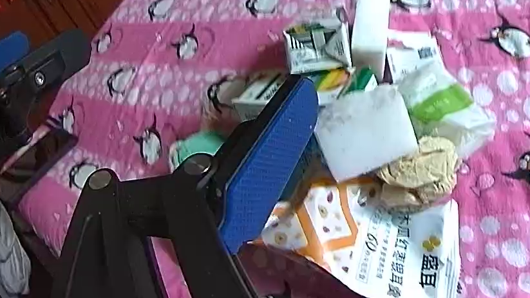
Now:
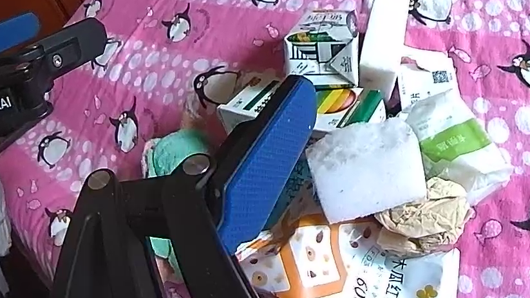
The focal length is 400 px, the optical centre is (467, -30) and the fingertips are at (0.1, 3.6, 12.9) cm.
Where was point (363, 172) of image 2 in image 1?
[360, 131]
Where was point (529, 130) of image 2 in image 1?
[510, 91]
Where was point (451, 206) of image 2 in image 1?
[442, 157]
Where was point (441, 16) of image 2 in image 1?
[422, 2]
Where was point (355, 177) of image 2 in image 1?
[354, 136]
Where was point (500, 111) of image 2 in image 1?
[482, 77]
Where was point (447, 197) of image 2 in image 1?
[437, 150]
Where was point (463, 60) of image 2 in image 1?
[446, 37]
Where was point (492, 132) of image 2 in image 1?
[477, 96]
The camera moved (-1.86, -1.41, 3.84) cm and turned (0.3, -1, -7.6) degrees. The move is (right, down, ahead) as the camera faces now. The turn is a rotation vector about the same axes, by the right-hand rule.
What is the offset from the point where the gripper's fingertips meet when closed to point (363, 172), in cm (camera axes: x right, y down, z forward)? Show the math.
In image 1: (360, 131)
Lens distortion: too large to triangulate
Depth by eye ≈ 17.3 cm
Right of the camera ≈ -5.1 cm
Down from the camera ≈ 9.9 cm
From the fingertips = (right, down, depth) - fingertips = (-5.1, 9.9, 17.3) - (0.1, 3.6, 12.9) = (-5.2, 6.3, 4.4) cm
Would the fingertips close on that exact spot? no
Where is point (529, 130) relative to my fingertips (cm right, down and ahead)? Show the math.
In image 1: (510, 91)
Lens distortion: too large to triangulate
Depth by eye ≈ 28.5 cm
Right of the camera ≈ 4.8 cm
Down from the camera ≈ 12.2 cm
From the fingertips = (right, down, depth) - fingertips = (4.8, 12.2, 28.5) - (0.1, 3.6, 12.9) = (4.7, 8.6, 15.6) cm
Would the fingertips close on that exact spot? no
